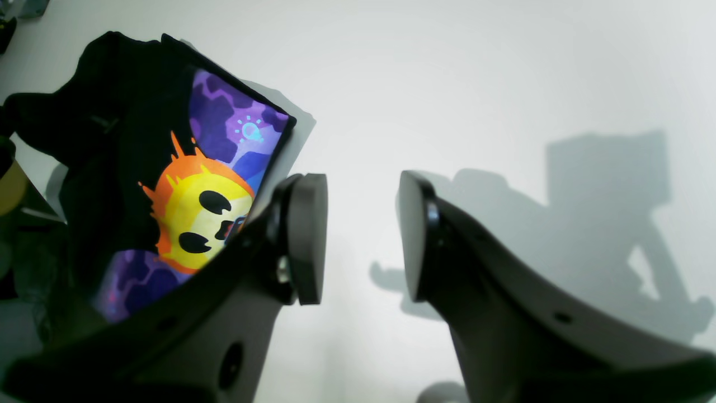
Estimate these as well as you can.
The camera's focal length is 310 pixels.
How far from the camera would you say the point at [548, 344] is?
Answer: 49 mm
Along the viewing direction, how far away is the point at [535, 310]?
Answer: 53 mm
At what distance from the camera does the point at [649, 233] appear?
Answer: 149 mm
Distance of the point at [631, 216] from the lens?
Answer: 153 mm
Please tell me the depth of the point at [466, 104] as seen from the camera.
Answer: 193 mm
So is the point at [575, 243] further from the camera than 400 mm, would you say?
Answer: No
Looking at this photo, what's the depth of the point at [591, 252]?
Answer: 157 mm
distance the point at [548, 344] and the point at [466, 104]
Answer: 171 mm
